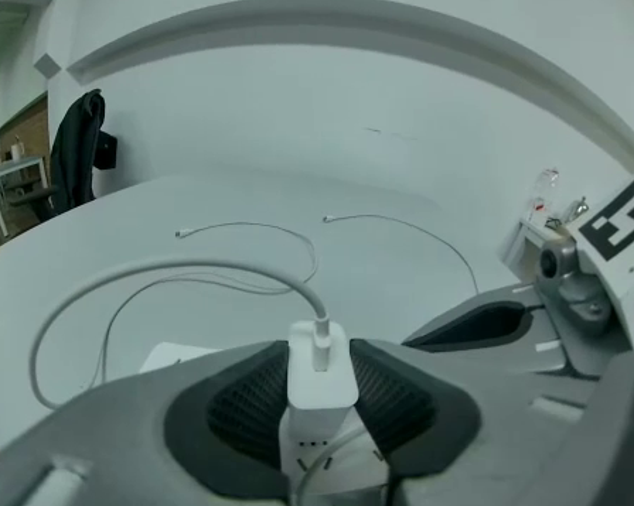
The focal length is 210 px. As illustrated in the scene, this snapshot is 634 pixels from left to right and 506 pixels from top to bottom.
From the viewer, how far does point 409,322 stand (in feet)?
0.753

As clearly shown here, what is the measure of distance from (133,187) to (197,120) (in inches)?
26.96

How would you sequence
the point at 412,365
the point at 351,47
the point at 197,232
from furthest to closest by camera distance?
the point at 351,47 → the point at 197,232 → the point at 412,365

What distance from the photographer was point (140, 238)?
30.9 cm

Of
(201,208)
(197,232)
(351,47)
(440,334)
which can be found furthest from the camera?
(351,47)

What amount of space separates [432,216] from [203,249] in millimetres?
614

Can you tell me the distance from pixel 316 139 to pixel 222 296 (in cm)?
90.5

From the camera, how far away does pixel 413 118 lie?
0.781 m

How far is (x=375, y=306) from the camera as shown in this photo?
0.823ft

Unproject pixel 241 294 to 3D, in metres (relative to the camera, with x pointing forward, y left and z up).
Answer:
(0.239, 0.088, -0.049)

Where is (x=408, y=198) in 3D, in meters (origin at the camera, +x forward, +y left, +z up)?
(0.776, -0.357, 0.211)

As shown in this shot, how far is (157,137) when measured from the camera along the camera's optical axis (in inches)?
41.87

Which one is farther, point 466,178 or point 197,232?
point 466,178

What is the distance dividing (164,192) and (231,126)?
659 millimetres

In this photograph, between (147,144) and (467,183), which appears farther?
(147,144)

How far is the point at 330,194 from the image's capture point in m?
0.670

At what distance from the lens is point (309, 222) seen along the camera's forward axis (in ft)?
1.462

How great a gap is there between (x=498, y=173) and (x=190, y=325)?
1239 millimetres

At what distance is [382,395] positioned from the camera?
0.277 feet

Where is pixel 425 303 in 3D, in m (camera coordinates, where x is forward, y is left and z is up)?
(0.262, -0.143, -0.068)

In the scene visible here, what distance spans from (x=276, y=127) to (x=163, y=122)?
2.551 feet

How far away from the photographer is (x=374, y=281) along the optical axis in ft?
0.960

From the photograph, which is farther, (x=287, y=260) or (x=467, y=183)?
(x=467, y=183)
